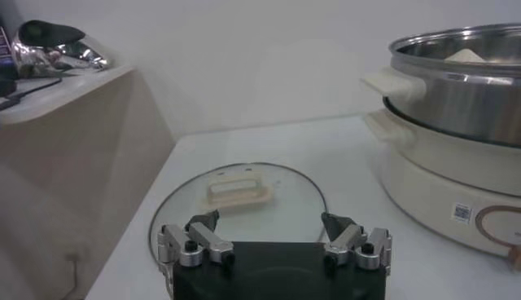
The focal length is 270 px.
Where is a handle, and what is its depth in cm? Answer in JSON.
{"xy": [400, 86], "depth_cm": 29.2}
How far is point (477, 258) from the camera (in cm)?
31.5
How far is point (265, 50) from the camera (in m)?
0.63
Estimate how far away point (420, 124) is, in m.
0.30
